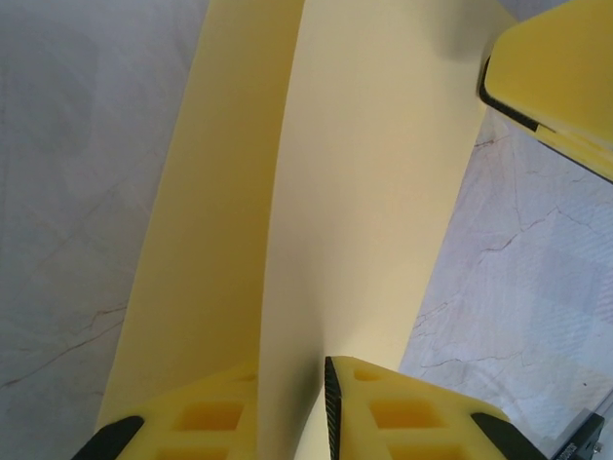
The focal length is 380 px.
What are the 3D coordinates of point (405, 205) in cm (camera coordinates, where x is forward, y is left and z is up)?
(11.4, -3.0, 0.7)

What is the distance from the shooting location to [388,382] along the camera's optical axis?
0.074 m

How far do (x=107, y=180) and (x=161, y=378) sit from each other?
4.2cm

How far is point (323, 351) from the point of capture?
0.105 metres

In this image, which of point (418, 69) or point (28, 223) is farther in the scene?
point (418, 69)

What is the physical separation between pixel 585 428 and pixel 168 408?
49.1 centimetres

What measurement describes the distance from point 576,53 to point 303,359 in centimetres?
9.2

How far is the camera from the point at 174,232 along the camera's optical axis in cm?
7.3

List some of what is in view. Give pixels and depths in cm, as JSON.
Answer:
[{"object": "paper", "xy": [366, 190], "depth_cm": 10.1}]

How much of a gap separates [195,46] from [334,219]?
0.162 ft

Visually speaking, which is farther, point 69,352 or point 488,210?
point 488,210

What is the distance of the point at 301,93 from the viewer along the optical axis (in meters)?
0.081

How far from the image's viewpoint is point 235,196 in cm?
7.8

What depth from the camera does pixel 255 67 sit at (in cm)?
7.4

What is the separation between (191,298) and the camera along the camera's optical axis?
0.255ft

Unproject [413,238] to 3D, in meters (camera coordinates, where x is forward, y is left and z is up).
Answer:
(0.122, -0.034, -0.003)

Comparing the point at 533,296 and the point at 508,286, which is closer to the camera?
the point at 508,286

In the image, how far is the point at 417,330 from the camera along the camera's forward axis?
14.1 centimetres
